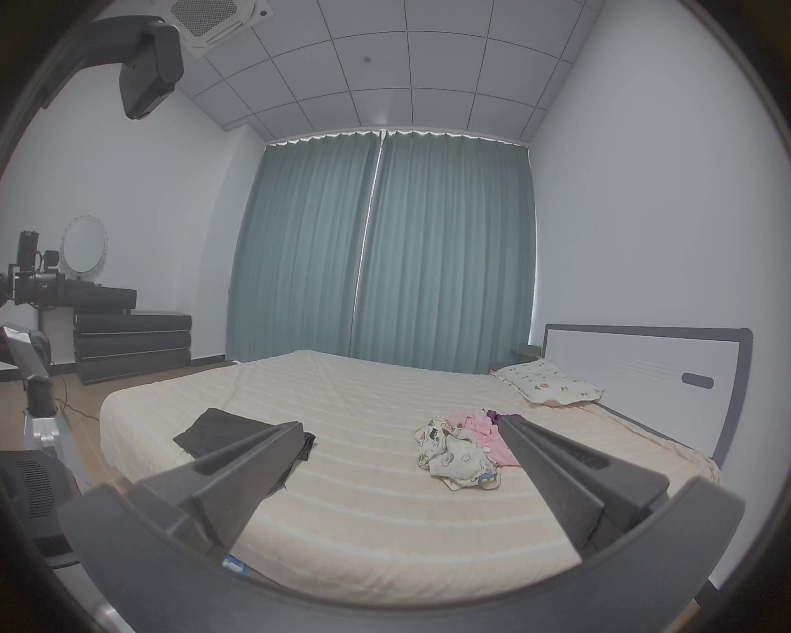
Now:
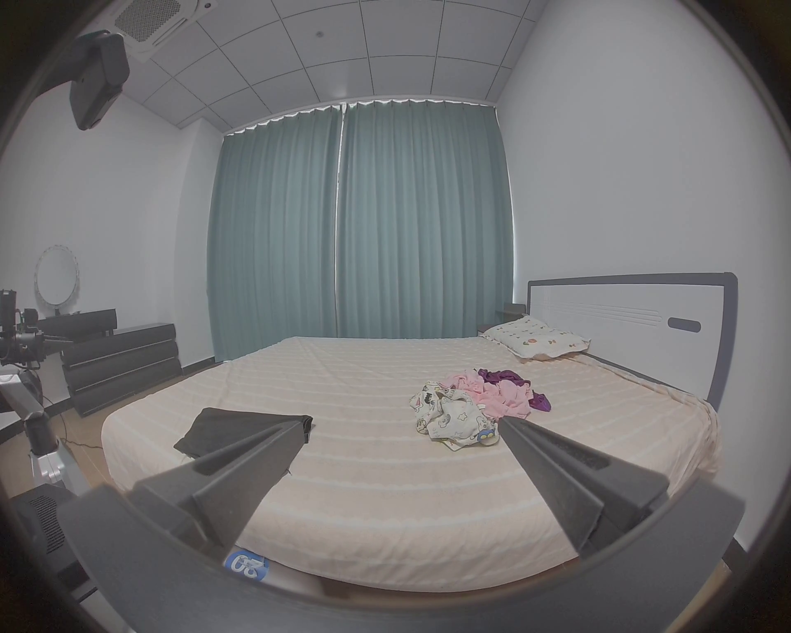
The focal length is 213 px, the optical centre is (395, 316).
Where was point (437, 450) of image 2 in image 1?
[435, 488]
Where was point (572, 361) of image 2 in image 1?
[582, 410]
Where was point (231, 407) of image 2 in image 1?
[236, 410]
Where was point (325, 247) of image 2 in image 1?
[349, 266]
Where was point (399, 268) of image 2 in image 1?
[419, 297]
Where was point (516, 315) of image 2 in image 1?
[530, 356]
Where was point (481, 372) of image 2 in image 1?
[489, 414]
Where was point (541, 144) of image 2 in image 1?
[570, 188]
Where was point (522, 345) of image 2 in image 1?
[534, 389]
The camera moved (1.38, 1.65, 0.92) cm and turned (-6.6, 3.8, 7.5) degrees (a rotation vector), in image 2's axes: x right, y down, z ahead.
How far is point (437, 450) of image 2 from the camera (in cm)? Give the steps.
In image 1: (435, 488)
Lens distortion: too large to triangulate
Estimated depth ≈ 43.9 cm
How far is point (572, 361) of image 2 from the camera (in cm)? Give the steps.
In image 1: (582, 410)
Lens distortion: too large to triangulate
Estimated depth ≈ 92.3 cm
